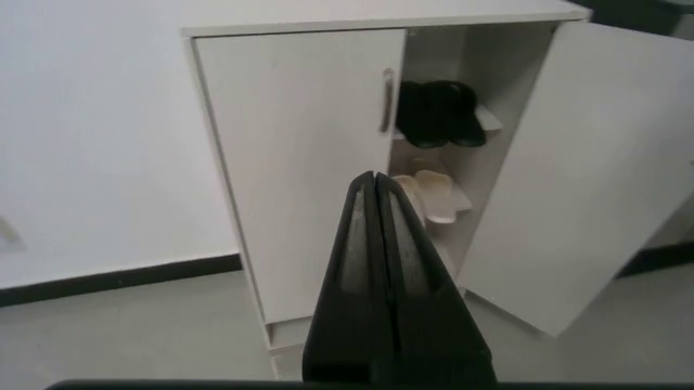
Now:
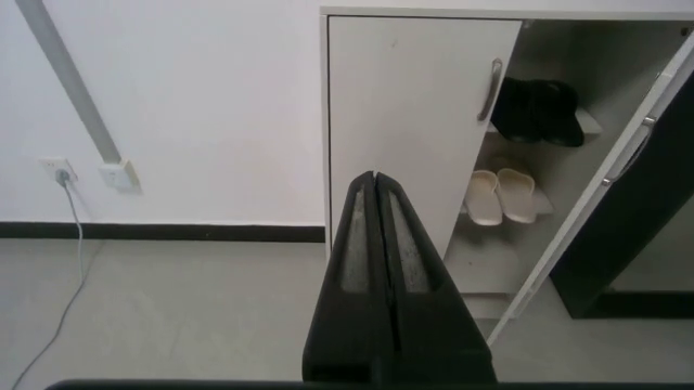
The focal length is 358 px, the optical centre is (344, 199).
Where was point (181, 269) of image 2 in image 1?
[91, 327]
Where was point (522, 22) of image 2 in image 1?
[406, 30]
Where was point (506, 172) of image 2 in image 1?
[424, 174]
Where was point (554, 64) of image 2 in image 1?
[452, 64]
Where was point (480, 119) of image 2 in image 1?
[382, 130]
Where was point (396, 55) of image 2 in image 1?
[280, 74]
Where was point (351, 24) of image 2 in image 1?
[223, 45]
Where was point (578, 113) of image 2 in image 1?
[478, 111]
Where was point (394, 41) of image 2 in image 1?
[274, 60]
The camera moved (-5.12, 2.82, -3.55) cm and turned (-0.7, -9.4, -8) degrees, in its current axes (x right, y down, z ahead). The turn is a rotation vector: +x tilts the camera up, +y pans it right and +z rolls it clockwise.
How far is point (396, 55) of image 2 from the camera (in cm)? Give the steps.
In image 1: (280, 74)
Lens distortion: small
Corrected for the turn = (280, 74) rotated by (0.7, 9.4, 8) degrees = (357, 67)
Disparity in x = 357 − 396 = -39 px
Pixels from centre = 357 − 344 = 13 px
Depth = (focal length × move right − pixels from centre × move ahead) / disparity = (358 × (-5.12) − 13 × (-3.55)) / (-39) = (-1832.96 − (-46.15)) / (-39) = -1786.81 / (-39) = 45.8 cm
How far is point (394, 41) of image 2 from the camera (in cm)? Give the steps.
In image 1: (274, 60)
Lens distortion: small
Corrected for the turn = (274, 60) rotated by (0.7, 9.4, 8) degrees = (353, 53)
Disparity in x = 353 − 394 = -41 px
Pixels from centre = 353 − 344 = 9 px
Depth = (focal length × move right − pixels from centre × move ahead) / disparity = (358 × (-5.12) − 9 × (-3.55)) / (-41) = (-1832.96 − (-31.95)) / (-41) = -1801.01 / (-41) = 43.9 cm
